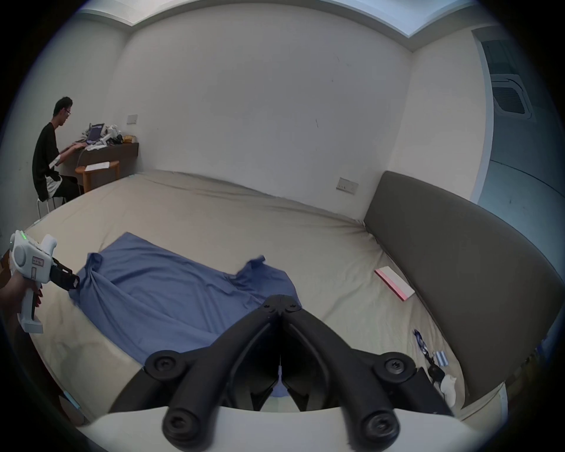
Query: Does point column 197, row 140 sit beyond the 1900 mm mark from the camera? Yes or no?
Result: No.
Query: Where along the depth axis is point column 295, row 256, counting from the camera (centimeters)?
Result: Around 67.1 cm.
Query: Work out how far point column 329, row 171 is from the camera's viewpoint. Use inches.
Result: Around 48.5 in.
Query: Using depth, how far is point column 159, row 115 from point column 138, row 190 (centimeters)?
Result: Around 84.0 cm.
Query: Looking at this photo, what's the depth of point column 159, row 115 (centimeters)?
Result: Around 101.3 cm.
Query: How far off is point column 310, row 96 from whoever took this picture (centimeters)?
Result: Around 98.7 cm.
